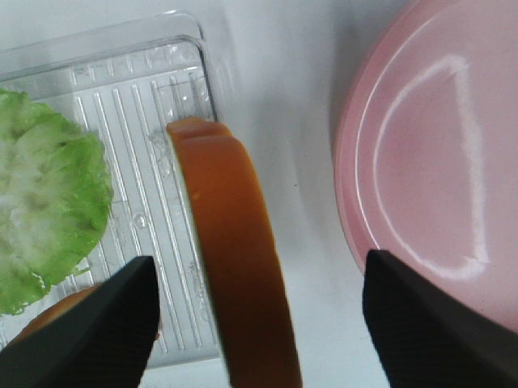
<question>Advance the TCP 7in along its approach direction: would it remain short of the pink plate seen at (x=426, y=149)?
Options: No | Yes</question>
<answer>No</answer>
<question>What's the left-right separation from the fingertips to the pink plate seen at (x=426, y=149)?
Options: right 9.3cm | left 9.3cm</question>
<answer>right 9.3cm</answer>
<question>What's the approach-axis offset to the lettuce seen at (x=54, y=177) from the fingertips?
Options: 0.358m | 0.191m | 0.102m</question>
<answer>0.102m</answer>
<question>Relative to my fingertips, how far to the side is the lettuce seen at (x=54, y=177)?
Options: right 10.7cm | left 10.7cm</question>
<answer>left 10.7cm</answer>
